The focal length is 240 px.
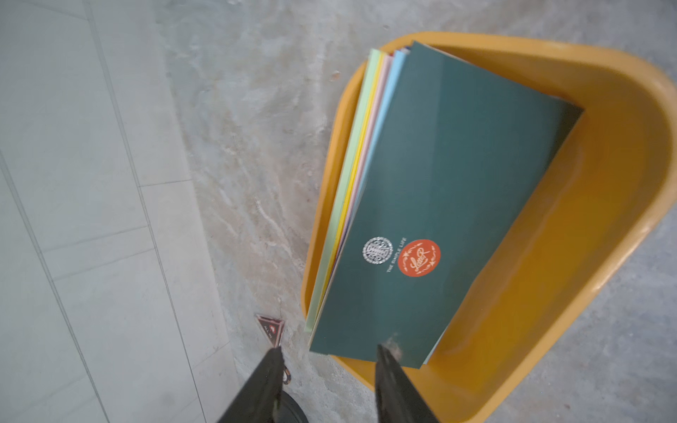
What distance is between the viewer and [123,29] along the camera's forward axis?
0.32 meters

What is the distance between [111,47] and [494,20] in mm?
438

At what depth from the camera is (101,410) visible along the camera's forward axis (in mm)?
352

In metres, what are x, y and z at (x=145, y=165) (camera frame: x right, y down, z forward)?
(-0.281, -0.077, 0.358)

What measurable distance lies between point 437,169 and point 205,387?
1.907 feet

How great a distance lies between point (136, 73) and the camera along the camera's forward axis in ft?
1.10

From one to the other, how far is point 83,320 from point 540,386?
0.53 metres

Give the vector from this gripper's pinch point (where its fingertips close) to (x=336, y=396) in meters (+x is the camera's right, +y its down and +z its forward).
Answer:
(0.008, 0.185, 0.242)

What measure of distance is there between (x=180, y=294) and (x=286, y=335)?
0.21 m

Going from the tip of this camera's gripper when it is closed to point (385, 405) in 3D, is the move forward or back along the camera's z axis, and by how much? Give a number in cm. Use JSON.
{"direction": "back", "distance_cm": 1.8}

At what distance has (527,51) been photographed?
0.327 feet

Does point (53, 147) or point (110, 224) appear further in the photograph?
point (110, 224)

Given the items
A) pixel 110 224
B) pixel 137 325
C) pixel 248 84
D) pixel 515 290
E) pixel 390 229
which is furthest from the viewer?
pixel 137 325

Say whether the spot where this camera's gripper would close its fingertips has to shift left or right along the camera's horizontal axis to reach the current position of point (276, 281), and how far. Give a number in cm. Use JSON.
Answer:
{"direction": "left", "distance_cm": 7.9}

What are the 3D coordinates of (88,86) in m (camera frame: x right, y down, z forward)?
(-0.311, -0.160, 0.302)

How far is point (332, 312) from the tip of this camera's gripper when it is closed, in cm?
7.8

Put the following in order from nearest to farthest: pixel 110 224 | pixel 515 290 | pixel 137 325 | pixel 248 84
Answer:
pixel 515 290, pixel 248 84, pixel 110 224, pixel 137 325

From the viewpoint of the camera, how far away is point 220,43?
0.28 m

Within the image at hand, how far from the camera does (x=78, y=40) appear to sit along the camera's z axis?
291 millimetres

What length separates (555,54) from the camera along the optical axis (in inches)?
3.77

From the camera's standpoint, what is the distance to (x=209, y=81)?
1.032ft

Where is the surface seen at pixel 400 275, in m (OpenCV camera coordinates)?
(0.048, 0.036, 0.162)

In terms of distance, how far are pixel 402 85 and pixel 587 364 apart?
0.764 ft

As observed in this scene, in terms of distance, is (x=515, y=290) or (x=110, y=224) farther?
(x=110, y=224)

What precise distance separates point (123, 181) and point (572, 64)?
46.7cm

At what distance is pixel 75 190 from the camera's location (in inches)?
11.98

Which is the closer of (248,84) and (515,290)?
(515,290)
